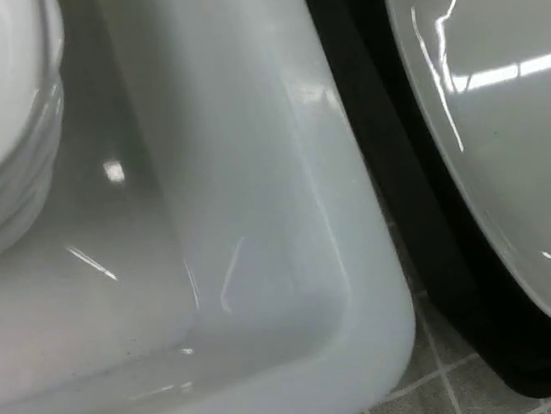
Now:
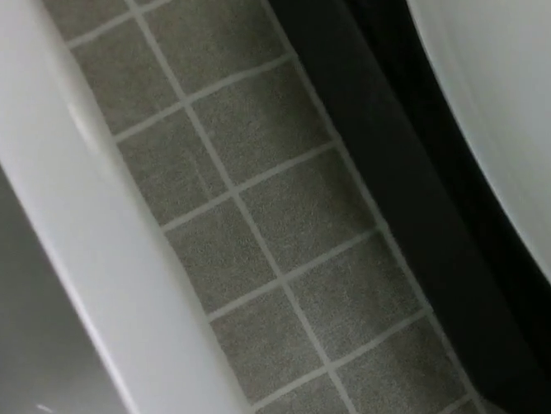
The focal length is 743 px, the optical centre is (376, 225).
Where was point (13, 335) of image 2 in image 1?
[59, 178]
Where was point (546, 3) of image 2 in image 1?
[488, 32]
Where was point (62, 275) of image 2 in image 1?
[260, 3]
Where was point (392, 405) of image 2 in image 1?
hidden
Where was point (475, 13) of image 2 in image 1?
[441, 25]
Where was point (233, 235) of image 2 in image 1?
hidden
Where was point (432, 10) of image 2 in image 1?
[413, 14]
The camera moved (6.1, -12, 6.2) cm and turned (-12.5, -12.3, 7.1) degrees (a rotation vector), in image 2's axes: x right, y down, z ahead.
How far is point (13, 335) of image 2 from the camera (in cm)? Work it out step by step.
In image 1: (59, 178)
Lens distortion: small
With the camera's turn undone = (59, 178) rotated by (12.5, 12.3, -7.1) degrees = (214, 48)
Shift in y = 48 - 335 = -287 px
Pixels from centre = 48 - 225 = -177 px
Depth = (focal length · move down - pixels from centre · move ahead) / shift = (743 · (-12) - (-177) · 6.2) / (-287) = (-8916 - (-1097.4)) / (-287) = -7818.6 / (-287) = 27.2 cm
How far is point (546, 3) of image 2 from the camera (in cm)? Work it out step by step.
In image 1: (488, 32)
Lens distortion: small
With the camera's turn undone = (488, 32) rotated by (12.5, 12.3, -7.1) degrees = (638, -198)
Shift in y = -198 - 3 = -201 px
Pixels from centre = -198 - 225 = -423 px
Depth = (focal length · move down - pixels from centre · move ahead) / shift = (743 · (-12) - (-423) · 6.2) / (-201) = (-8916 - (-2622.6)) / (-201) = -6293.4 / (-201) = 31.3 cm
